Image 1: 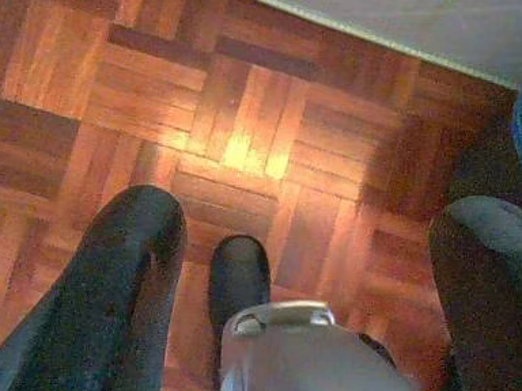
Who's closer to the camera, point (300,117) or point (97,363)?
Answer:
point (97,363)
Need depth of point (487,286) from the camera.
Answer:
8.3cm
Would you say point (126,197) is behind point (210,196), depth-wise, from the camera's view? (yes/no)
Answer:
no
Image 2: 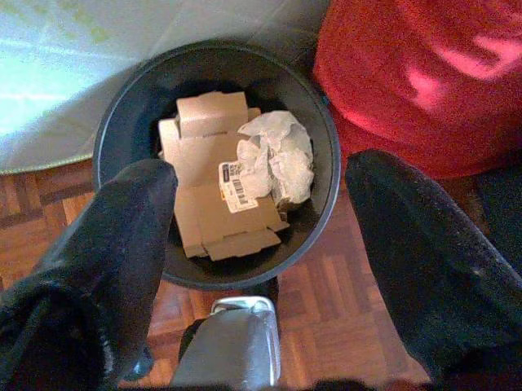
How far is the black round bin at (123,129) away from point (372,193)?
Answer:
40.8cm
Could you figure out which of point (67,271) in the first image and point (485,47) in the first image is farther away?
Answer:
point (485,47) in the first image
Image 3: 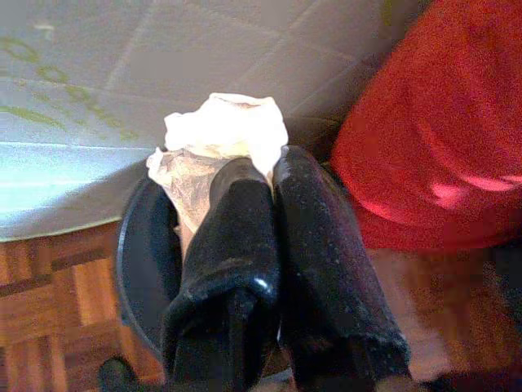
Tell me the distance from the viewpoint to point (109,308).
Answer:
66.2cm
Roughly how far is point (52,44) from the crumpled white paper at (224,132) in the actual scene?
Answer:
16.1cm
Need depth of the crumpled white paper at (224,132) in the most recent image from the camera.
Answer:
9.5cm
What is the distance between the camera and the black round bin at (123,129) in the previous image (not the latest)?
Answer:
42.8cm
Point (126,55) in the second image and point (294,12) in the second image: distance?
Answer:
19.4cm
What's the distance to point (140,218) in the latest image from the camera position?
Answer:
42.4cm
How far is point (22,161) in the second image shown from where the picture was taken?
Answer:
60.1cm
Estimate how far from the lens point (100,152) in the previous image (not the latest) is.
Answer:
39.6cm
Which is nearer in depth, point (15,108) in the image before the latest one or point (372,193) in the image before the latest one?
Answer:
point (372,193) in the image before the latest one
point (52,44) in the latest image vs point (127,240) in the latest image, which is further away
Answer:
point (127,240) in the latest image
